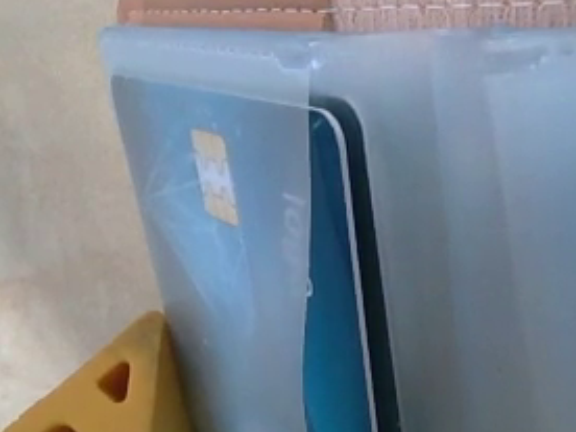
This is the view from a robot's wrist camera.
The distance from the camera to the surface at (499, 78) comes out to 0.07 metres.
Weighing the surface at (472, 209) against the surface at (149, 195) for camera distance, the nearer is the surface at (472, 209).
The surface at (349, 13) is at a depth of 0.10 metres.
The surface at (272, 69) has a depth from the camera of 0.08 metres.
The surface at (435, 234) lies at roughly 0.08 metres from the camera.
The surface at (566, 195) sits 0.07 metres from the camera.
